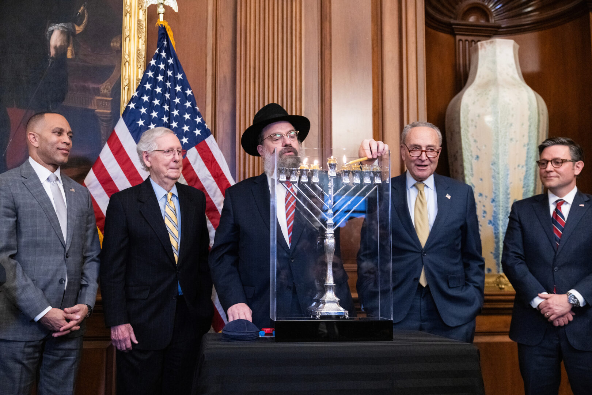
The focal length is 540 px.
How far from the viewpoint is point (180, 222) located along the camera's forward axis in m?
2.91

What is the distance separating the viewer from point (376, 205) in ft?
6.42

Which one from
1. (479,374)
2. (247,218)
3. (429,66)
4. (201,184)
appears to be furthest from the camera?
(429,66)

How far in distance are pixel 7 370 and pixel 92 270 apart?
60 centimetres

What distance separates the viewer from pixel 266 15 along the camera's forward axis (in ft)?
13.1

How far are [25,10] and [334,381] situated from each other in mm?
3511

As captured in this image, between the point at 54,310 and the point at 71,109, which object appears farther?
the point at 71,109

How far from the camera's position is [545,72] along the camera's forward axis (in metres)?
4.70

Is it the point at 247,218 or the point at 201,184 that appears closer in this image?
the point at 247,218

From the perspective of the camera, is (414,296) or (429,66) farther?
(429,66)

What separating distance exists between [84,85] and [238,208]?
6.58ft

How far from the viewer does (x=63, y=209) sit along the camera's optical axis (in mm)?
2803

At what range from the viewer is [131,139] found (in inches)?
139

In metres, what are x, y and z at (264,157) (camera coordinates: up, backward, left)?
(0.21, -2.86, 0.17)

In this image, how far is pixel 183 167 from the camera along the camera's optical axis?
3564mm

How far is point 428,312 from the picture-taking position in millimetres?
2619

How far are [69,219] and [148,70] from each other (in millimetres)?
1342

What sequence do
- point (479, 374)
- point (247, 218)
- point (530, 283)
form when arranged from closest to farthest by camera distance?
point (479, 374), point (247, 218), point (530, 283)

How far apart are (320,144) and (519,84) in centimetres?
165

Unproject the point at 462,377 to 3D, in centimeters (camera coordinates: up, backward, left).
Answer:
(-56, -167, -51)

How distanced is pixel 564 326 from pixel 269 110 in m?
1.95

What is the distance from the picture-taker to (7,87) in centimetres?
372

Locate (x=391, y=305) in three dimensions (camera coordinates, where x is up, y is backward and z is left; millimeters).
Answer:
(-376, -1889, -334)
